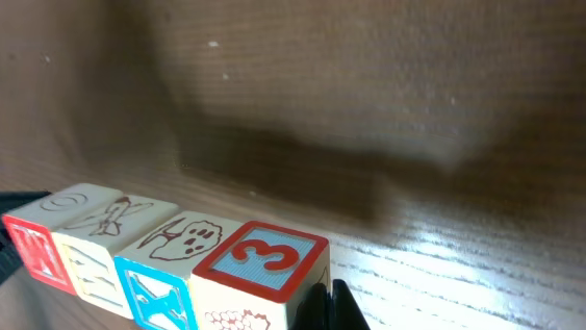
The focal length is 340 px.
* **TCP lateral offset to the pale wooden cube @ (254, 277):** Left: 2 centimetres
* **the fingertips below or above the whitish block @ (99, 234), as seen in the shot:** Below
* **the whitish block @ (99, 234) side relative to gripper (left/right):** Left
